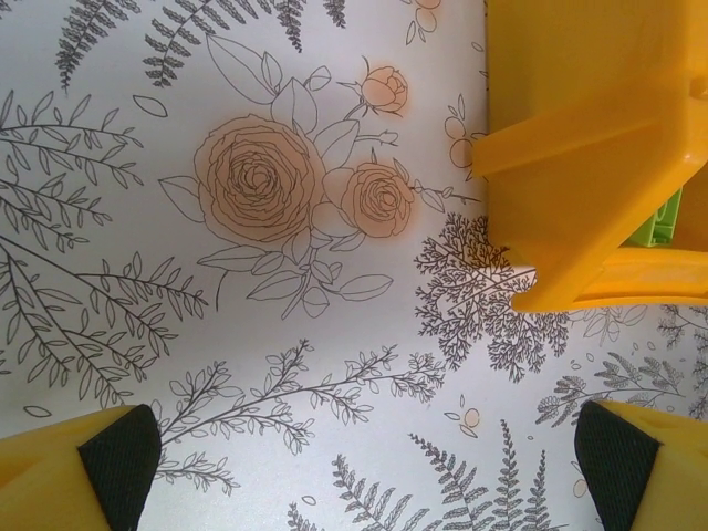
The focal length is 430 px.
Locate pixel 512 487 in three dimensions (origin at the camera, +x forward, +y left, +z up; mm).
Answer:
(173, -63, -90)

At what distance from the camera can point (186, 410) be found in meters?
0.12

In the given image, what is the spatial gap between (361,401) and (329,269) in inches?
1.80

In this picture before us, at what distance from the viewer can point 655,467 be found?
0.07m

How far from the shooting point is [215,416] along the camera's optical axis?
0.407 feet

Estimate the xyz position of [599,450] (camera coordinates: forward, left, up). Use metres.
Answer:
(0.086, -0.049, -0.037)

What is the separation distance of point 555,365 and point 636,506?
11.8 centimetres

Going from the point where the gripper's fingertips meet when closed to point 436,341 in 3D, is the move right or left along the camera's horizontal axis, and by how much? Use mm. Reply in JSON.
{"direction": "right", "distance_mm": 27}

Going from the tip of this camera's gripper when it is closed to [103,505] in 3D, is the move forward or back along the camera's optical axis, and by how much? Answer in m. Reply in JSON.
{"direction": "back", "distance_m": 0.017}

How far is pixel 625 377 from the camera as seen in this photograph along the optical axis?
0.681 ft

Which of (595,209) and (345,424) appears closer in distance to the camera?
(595,209)

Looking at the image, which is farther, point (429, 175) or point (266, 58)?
point (429, 175)

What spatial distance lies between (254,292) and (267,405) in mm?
35

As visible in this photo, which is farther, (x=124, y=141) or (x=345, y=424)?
(x=345, y=424)

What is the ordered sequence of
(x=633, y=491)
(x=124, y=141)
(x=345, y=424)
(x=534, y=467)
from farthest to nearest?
(x=534, y=467) → (x=345, y=424) → (x=124, y=141) → (x=633, y=491)

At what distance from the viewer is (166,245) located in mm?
120

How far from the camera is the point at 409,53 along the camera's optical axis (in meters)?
0.16

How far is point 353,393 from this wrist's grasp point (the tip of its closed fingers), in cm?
5.1

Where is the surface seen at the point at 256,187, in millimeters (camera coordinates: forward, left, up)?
(132, 31, 24)

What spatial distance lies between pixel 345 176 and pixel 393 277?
0.126 feet

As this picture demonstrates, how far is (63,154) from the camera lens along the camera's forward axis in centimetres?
11.0

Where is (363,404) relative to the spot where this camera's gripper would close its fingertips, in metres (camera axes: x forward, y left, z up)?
(0.051, 0.000, -0.012)

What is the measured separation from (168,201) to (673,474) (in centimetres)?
12.6

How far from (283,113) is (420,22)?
0.07 metres

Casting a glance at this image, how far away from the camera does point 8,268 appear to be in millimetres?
104

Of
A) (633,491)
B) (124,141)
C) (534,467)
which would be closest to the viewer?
(633,491)

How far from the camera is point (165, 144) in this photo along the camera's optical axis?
0.395 ft
